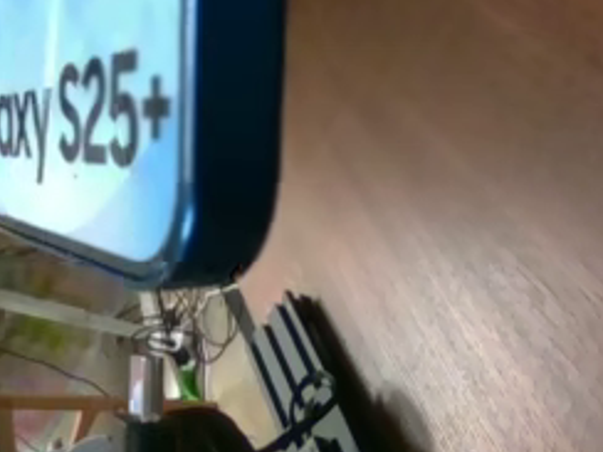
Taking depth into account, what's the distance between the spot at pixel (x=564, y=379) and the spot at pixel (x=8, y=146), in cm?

36.4 cm

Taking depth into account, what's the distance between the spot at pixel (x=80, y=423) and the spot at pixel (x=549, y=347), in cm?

189.1 cm

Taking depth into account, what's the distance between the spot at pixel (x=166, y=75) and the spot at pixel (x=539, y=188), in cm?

42.1 cm

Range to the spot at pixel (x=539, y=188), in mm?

456 mm

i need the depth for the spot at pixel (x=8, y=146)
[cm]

9.0 cm

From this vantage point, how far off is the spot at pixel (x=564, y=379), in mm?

408 mm

